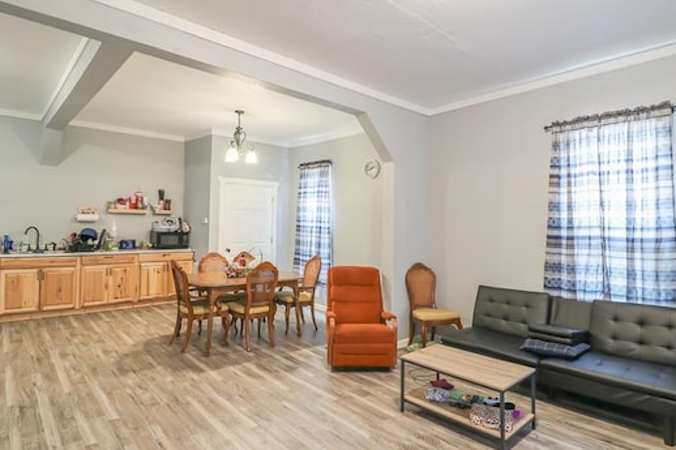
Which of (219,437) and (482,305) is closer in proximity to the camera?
(219,437)

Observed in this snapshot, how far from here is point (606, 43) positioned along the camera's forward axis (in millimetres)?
3255

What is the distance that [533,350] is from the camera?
10.7 ft

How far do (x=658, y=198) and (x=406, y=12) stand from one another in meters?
2.56

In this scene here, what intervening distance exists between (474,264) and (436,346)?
4.92ft

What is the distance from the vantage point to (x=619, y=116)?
11.5ft

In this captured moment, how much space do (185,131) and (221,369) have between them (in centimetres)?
438

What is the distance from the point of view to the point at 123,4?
252 cm

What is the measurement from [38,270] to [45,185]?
1.39m

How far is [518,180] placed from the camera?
4203 millimetres

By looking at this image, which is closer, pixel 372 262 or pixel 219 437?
pixel 219 437

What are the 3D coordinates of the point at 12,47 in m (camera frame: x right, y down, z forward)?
(-2.90, -1.58, 3.43)

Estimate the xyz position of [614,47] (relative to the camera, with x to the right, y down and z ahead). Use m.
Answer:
(2.29, -1.48, 3.32)

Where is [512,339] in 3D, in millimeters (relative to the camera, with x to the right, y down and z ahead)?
(1605, 1061, 3673)

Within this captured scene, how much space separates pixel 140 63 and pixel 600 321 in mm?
4758

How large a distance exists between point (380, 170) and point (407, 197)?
0.98 m

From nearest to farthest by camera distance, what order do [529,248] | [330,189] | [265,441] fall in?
[265,441], [529,248], [330,189]

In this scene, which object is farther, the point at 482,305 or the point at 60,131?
the point at 60,131

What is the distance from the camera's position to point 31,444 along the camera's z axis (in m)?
2.44

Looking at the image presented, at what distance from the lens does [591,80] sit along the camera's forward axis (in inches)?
146

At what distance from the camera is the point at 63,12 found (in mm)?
2304

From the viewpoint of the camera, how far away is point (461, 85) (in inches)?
165

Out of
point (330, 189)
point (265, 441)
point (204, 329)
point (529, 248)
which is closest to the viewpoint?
point (265, 441)
